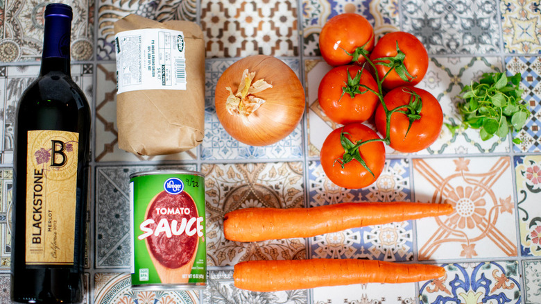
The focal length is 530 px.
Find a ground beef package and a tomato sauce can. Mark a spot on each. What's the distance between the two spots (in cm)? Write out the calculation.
Ground beef package: pixel (159, 85), depth: about 52.0 cm
Tomato sauce can: pixel (168, 230), depth: about 49.7 cm
Offset in the image plane: about 14.0 cm
Depth offset = 52.0 - 49.7 = 2.3 cm
Straight-line distance = sqrt(offset in the image plane^2 + depth offset^2) = sqrt(14.0^2 + 2.3^2) = 14.2 cm
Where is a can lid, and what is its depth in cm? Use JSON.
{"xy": [166, 173], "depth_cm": 49.4}
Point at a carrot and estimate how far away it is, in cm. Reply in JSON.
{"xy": [321, 218], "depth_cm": 55.3}
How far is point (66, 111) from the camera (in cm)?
50.6
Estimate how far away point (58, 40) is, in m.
0.496
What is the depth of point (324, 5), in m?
0.597
